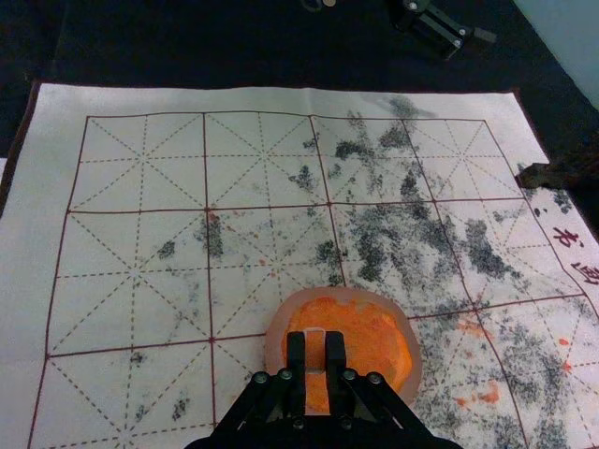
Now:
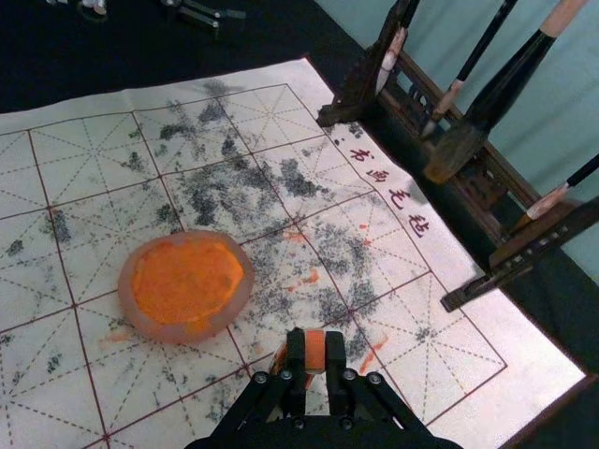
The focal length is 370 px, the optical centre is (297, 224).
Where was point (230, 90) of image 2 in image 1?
[419, 114]
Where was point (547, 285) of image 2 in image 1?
out of view
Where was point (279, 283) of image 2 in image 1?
[447, 389]
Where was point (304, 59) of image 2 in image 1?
[511, 94]
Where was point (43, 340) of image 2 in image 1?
[174, 374]
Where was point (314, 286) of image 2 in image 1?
[491, 409]
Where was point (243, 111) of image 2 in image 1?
[431, 145]
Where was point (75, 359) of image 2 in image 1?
[202, 412]
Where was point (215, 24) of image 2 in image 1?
[457, 43]
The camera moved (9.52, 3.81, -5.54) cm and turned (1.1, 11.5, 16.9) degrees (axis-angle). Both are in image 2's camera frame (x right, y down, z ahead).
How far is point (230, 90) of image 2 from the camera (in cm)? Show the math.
In image 1: (419, 114)
Lens distortion: small
Without the rotation = (419, 114) rotated by (-1.1, -11.5, -16.9) degrees = (307, 107)
Parallax in x = 307 - 230 = 77 px
Pixels from centre = 307 - 297 = 10 px
Depth = (focal length * move right - pixels from centre * move ahead) / parallax = (370 * 9.52 - 10 * (-5.54)) / 77 = (3522.4 - (-55.4)) / 77 = 3577.8 / 77 = 46.5 cm
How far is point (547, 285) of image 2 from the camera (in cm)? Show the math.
In image 1: out of view, so can't triangulate
Depth by eye: about 36.8 cm
